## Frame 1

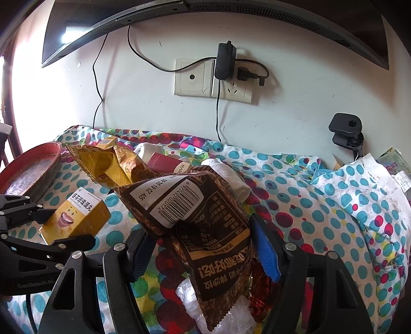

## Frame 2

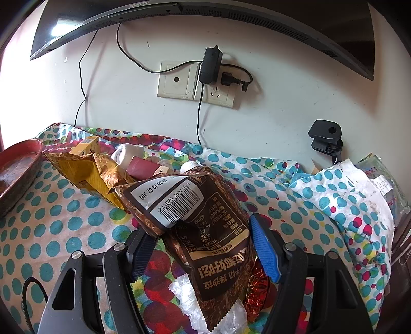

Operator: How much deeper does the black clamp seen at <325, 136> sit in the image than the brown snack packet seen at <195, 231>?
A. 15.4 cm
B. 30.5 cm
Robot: A
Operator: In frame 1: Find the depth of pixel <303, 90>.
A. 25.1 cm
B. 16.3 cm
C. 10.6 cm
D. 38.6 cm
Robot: A
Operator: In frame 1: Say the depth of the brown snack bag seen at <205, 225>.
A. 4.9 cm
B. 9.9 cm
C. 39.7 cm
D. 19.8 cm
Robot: B
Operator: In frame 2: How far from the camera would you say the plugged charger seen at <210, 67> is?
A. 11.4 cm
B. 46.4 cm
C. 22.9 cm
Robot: C
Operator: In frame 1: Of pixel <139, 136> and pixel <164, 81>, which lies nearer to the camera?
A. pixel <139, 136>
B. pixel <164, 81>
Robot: B
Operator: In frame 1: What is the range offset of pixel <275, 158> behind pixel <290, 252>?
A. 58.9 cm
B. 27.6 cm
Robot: B
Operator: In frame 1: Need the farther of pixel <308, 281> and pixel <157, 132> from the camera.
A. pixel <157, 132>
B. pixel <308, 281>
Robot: A
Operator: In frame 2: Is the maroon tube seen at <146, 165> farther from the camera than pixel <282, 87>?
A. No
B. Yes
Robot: A
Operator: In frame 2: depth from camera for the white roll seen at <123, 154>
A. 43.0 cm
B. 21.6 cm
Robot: B
